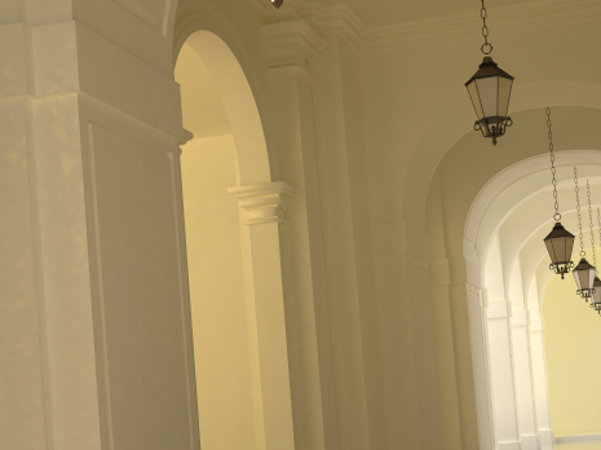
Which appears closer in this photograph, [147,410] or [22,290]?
[22,290]

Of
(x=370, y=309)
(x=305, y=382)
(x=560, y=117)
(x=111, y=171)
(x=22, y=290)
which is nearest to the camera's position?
(x=22, y=290)

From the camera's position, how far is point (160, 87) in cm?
813

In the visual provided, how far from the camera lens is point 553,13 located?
48.3 ft

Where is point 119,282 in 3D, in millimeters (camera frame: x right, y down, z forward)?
(-1119, 368, 7216)

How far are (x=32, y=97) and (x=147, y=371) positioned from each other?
6.00 feet

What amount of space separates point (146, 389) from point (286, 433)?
5.86 m

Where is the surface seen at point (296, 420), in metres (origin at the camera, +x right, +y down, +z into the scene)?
(-0.05, 2.29, 13.15)

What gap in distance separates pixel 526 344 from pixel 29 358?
25974mm

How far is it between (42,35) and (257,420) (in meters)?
7.32

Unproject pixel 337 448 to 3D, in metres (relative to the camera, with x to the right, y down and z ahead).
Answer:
(0.45, 2.72, 13.69)

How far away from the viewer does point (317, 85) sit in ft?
47.9

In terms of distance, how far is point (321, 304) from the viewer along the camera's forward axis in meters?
13.8

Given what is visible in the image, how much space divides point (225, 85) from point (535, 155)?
25.3ft

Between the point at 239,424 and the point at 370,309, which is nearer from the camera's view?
the point at 370,309

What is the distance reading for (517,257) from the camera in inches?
1238

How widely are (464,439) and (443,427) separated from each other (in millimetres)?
406

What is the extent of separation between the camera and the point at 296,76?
13.9 meters

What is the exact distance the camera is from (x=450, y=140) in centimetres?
1621

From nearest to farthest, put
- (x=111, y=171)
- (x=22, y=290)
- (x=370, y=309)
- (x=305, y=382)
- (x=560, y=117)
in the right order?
(x=22, y=290)
(x=111, y=171)
(x=305, y=382)
(x=370, y=309)
(x=560, y=117)

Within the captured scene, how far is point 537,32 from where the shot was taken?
14862 millimetres

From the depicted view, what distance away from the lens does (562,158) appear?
64.4ft

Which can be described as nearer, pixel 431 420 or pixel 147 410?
pixel 147 410
